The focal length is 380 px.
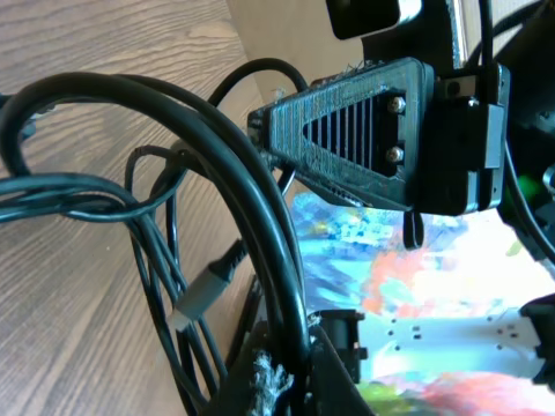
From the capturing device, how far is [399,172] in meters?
0.160

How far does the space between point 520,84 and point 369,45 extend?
91 mm

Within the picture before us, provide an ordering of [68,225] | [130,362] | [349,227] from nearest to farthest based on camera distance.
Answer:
[68,225]
[130,362]
[349,227]

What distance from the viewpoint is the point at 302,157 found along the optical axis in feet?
0.448

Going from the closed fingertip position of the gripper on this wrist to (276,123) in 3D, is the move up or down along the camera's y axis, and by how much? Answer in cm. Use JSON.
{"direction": "up", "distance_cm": 6.3}

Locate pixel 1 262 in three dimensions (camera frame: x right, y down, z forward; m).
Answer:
(-0.180, 0.036, 0.253)

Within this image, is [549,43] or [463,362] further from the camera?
[463,362]

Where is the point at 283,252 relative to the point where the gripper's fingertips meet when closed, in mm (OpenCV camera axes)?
(-2, -24, -15)

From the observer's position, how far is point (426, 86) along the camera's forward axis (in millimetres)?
162

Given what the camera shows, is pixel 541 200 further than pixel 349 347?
No

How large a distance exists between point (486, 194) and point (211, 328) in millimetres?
387

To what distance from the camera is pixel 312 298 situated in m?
1.226

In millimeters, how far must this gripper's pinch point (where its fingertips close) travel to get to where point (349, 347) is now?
360

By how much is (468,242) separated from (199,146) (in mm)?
1081

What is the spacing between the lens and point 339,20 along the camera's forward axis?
0.190 meters

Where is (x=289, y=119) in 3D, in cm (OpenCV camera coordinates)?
(0.4, -3.1, 13.2)

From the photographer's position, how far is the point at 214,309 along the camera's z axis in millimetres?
487

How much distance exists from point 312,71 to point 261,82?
0.120 meters

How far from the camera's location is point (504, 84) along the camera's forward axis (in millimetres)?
158

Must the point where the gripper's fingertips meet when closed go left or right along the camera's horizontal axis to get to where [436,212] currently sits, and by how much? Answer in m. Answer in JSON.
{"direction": "right", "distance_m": 0.066}

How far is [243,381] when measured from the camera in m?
0.064

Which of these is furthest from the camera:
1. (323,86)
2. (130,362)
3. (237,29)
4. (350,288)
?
(350,288)

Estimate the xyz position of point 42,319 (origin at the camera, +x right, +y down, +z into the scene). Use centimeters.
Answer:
(-16.5, 7.9, 27.0)

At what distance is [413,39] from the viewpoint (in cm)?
18.2

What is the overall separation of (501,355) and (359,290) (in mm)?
792

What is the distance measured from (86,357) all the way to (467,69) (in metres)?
0.322
